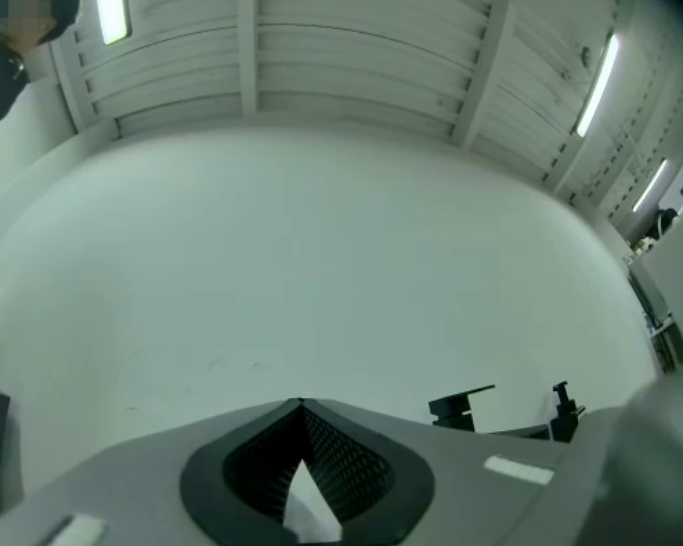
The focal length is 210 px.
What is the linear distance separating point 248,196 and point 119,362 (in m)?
0.519

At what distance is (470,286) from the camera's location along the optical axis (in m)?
0.495

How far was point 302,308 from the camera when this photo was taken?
360 mm

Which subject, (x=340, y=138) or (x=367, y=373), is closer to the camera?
(x=367, y=373)

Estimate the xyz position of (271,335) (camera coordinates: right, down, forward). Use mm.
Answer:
(-112, 101, 315)

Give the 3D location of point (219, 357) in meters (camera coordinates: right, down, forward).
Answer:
(-0.186, 0.129, 0.267)

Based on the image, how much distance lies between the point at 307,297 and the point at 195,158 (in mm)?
841

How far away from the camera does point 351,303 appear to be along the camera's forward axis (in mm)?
391

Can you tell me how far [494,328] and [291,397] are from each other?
0.456 metres

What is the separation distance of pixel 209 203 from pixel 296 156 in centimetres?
44.9

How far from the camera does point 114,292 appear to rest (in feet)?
0.905

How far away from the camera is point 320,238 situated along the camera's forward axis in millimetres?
492

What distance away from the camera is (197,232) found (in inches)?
16.80

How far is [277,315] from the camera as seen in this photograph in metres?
0.339

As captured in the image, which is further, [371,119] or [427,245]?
[371,119]

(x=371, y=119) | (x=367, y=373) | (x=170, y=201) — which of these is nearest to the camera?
(x=367, y=373)

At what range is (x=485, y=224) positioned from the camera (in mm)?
747

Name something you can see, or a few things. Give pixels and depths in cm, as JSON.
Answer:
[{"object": "faucet", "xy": [463, 404], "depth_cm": 23.2}]
